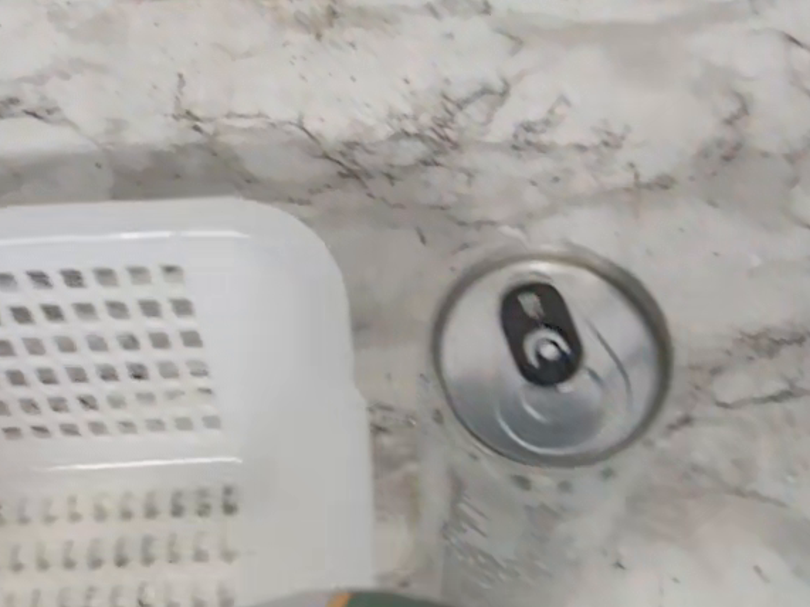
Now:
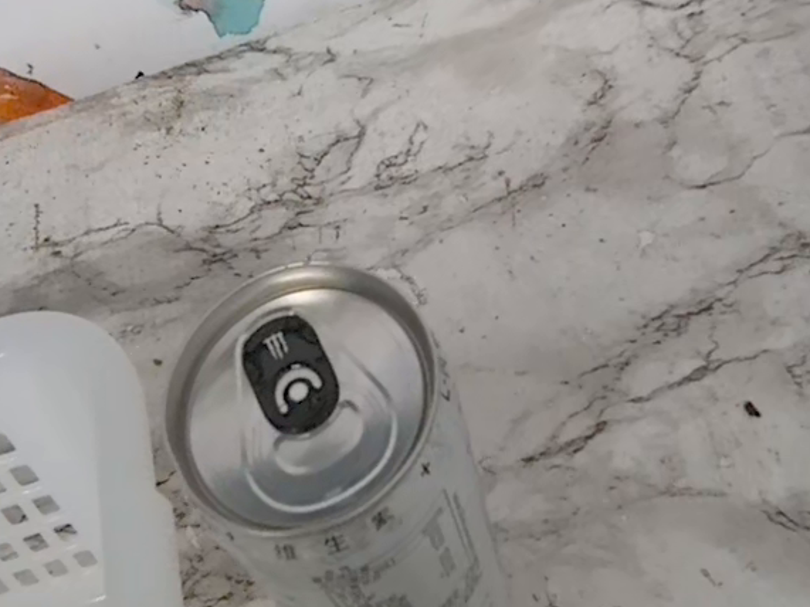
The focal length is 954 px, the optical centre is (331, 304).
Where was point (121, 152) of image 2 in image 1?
[269, 45]
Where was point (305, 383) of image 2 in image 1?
[555, 345]
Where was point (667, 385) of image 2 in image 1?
[751, 398]
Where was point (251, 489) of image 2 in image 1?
[498, 423]
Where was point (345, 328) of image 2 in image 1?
[593, 307]
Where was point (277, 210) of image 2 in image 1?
[415, 143]
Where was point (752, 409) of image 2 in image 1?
out of view
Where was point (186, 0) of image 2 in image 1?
out of view
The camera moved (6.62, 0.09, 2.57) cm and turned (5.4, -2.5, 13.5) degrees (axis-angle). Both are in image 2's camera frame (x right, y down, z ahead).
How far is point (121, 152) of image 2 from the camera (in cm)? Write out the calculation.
Match in image 1: (269, 45)
Lens distortion: small, but non-square pixels can throw off triangulation
Depth by eye: about 43.8 cm
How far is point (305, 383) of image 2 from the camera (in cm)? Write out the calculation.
Match in image 1: (555, 345)
Lens distortion: small
Corrected for the turn = (555, 345) rotated by (-5.4, 2.5, -13.5) degrees = (615, 376)
Shift in x = 615 - 305 = 310 px
Pixels from centre = 615 - 331 = 284 px
Depth = (focal length * move right - pixels from centre * move ahead) / shift = (954 * 6.62 - 284 * 2.57) / 310 = (6315.48 - 729.88) / 310 = 5585.6 / 310 = 18.0 cm
